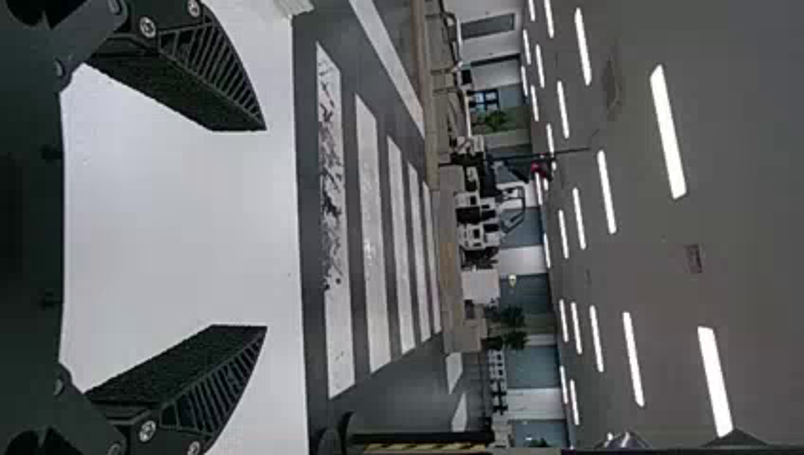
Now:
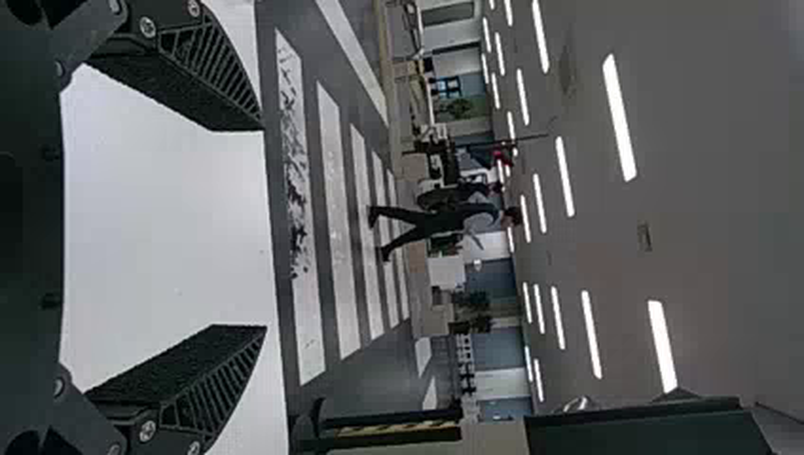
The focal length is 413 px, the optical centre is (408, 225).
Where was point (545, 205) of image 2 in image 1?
[584, 221]
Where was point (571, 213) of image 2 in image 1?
[613, 229]
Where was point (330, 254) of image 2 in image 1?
[363, 266]
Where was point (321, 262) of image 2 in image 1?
[354, 274]
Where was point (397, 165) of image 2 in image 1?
[433, 177]
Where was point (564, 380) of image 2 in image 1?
[602, 404]
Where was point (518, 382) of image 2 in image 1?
[552, 402]
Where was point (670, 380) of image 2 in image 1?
[723, 417]
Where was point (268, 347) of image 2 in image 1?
[292, 376]
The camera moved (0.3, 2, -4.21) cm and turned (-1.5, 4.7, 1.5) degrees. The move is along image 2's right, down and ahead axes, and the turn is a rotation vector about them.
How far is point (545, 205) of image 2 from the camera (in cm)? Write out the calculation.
In image 1: (584, 221)
Lens distortion: small
Without the rotation = (584, 221) rotated by (1.5, -4.7, -1.5) degrees = (545, 206)
Disparity in y = 206 - 205 = 1 px, too small to triangulate
Estimated depth ≈ 825.0 cm
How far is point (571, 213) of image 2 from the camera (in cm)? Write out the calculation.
In image 1: (613, 229)
Lens distortion: small
Without the rotation = (613, 229) rotated by (1.5, -4.7, -1.5) degrees = (572, 213)
Disparity in x = 572 - 571 = 1 px, too small to triangulate
Estimated depth ≈ 635.6 cm
